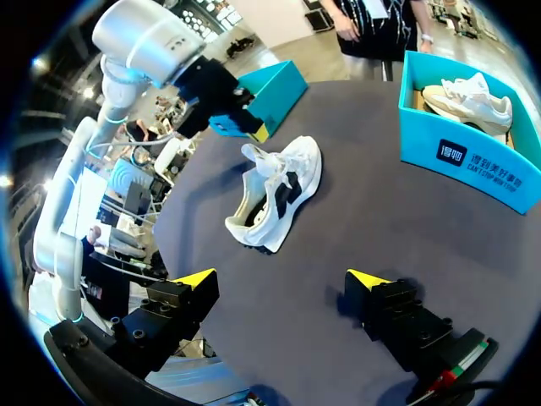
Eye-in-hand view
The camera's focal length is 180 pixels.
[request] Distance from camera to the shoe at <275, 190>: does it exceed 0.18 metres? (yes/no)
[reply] Yes
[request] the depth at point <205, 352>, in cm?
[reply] 81.3 centimetres
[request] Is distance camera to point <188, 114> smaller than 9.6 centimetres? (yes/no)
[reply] No
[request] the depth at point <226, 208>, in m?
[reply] 0.532 metres
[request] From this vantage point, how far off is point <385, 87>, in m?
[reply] 0.400 metres
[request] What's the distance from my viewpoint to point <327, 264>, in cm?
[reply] 31.7 centimetres
